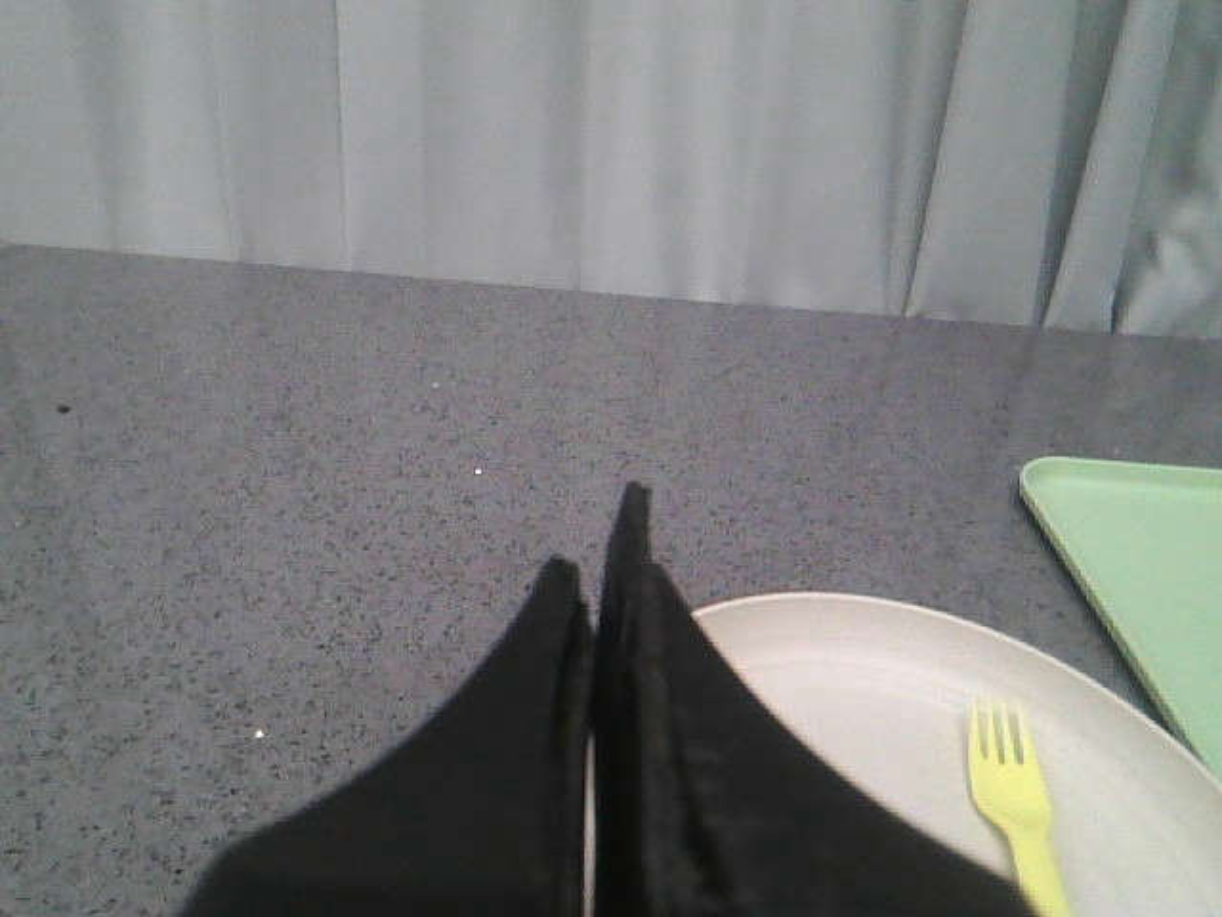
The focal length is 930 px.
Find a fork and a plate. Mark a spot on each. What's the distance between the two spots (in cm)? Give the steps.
Fork: pixel (1012, 784), depth ≈ 33.0 cm
Plate: pixel (860, 688), depth ≈ 36.8 cm
Gap in the image plane ≈ 4.8 cm
Depth gap = 36.8 − 33.0 = 3.8 cm
Distance = √(gap in the image plane² + depth gap²) = √(4.8² + 3.8²) = 6.1 cm
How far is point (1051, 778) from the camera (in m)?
0.34
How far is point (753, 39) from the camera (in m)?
0.65
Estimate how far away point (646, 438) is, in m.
0.54
